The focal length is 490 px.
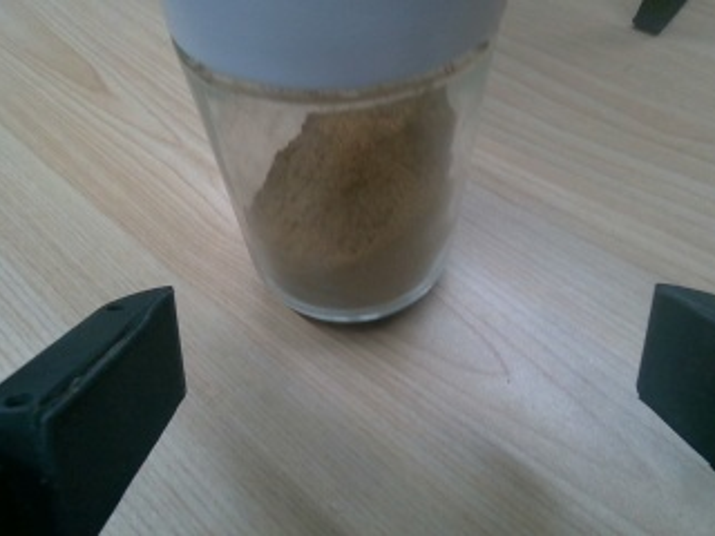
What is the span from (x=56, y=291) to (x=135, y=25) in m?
0.17

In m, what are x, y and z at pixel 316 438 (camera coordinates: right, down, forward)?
(-0.012, 0.050, 0.141)

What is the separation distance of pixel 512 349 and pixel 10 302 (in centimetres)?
17.4

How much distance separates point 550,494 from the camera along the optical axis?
0.13 metres

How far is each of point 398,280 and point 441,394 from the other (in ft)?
0.13

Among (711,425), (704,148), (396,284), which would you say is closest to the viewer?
(711,425)

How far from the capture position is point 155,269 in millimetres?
177

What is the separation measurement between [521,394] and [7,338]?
0.17m

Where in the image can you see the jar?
(360, 190)

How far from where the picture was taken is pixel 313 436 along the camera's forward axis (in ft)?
0.47

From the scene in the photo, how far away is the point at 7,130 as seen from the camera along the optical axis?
0.737 ft

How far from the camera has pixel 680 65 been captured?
9.08 inches

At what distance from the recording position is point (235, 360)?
15.6 centimetres

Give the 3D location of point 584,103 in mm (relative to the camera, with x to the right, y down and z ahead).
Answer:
(103, -74, 217)

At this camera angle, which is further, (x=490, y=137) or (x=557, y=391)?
(x=490, y=137)

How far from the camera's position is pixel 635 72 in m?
0.23

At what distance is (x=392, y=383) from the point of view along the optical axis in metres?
0.15

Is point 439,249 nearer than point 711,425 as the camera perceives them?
No
